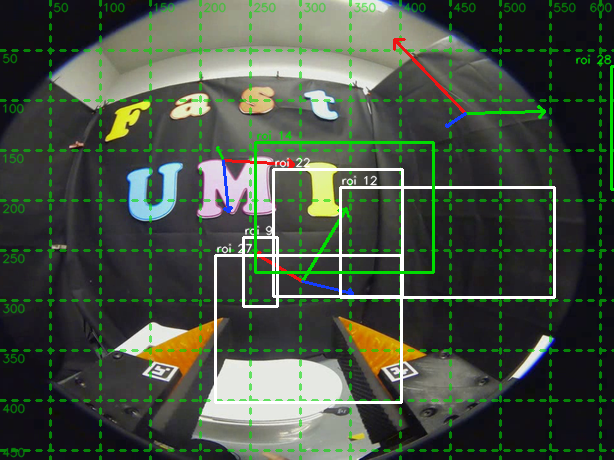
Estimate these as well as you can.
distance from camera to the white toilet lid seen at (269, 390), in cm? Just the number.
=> 41.1
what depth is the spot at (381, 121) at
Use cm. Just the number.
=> 111.9
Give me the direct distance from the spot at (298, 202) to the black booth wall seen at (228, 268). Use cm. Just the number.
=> 45.2
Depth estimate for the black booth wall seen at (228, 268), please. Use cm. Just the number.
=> 82.4
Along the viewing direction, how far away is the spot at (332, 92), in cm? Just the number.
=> 115.7
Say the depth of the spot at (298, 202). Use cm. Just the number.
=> 93.0
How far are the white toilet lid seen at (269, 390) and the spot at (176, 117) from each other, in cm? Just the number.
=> 146.1
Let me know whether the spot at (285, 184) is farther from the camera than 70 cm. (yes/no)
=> yes
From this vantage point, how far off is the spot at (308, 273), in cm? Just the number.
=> 91.8
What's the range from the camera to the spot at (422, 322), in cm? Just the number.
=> 78.4
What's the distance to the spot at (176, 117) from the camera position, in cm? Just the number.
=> 84.6
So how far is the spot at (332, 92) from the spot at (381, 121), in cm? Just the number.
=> 41.8
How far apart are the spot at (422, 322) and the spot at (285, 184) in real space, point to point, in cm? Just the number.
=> 98.0
